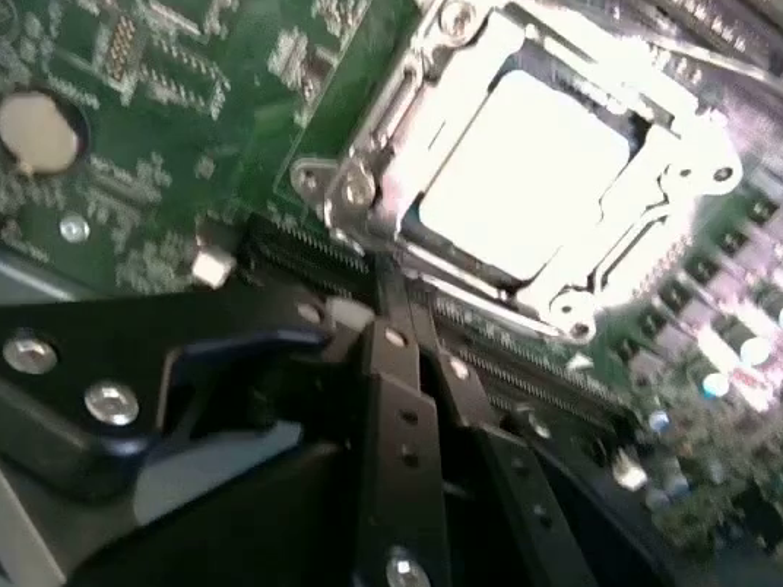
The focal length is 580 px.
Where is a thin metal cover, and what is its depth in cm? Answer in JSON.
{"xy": [700, 165], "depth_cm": 14.7}
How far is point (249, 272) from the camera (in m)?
0.17
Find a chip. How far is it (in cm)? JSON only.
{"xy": [525, 171], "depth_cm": 14.5}
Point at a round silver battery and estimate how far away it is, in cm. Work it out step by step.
Pixel: (38, 130)
Edges: (8, 151), (75, 106)
Size in pixels = √((75 - 8)² + (151 - 106)²) = 81 px
True size ≈ 2.2 cm
Distance = focal length × true size / size in pixels = 580 × 2.2 / 81 = 15.8 cm
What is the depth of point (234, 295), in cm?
10.6
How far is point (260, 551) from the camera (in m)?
0.07
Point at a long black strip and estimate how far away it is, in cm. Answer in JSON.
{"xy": [319, 260], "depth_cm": 16.7}
